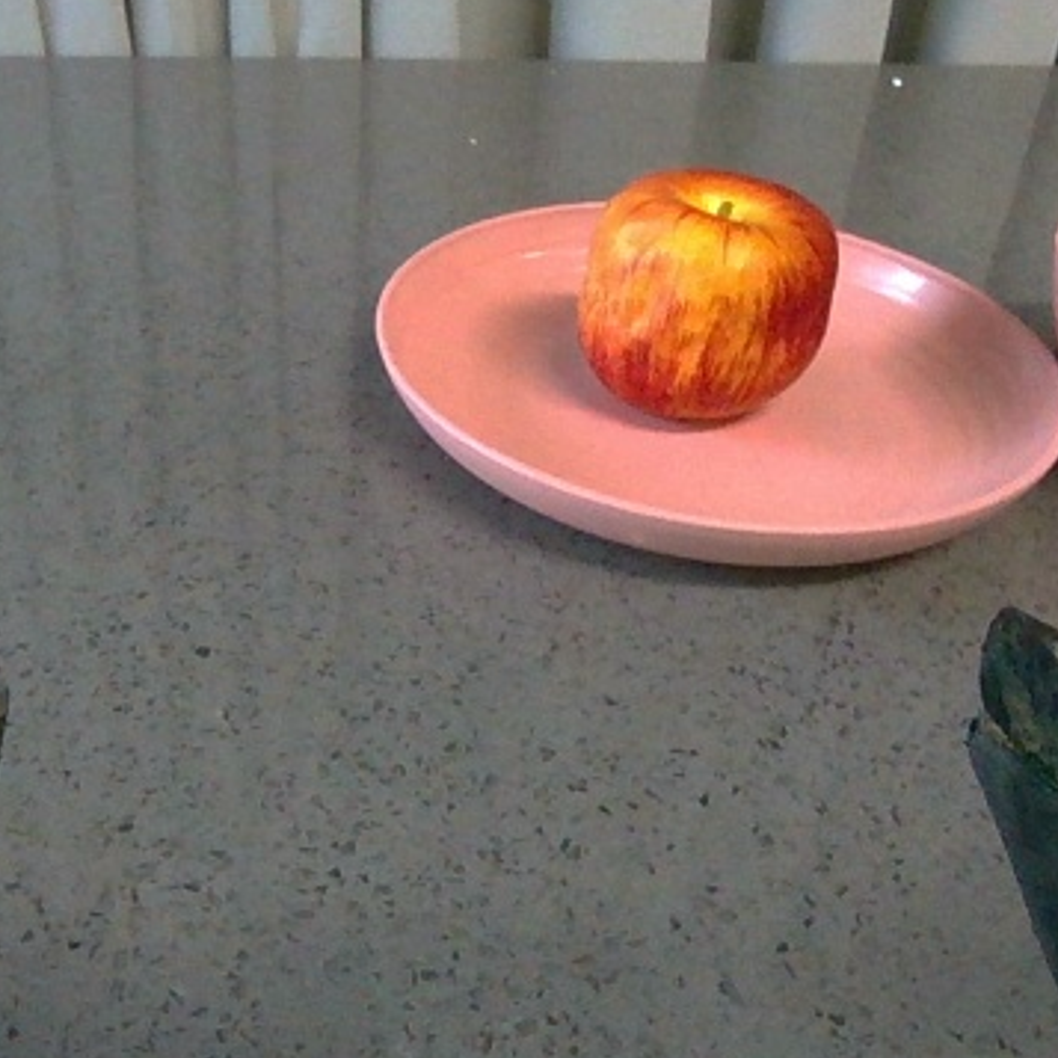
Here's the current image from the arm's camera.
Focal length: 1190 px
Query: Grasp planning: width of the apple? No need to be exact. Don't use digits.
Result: Sixty-seven millimetres.
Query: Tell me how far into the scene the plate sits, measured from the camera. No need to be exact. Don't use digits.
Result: Three hundred forty-five millimetres.
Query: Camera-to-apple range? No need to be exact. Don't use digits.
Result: Three hundred eight millimetres.
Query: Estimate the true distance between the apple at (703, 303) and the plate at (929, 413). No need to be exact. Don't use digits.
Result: Ninety-one millimetres.
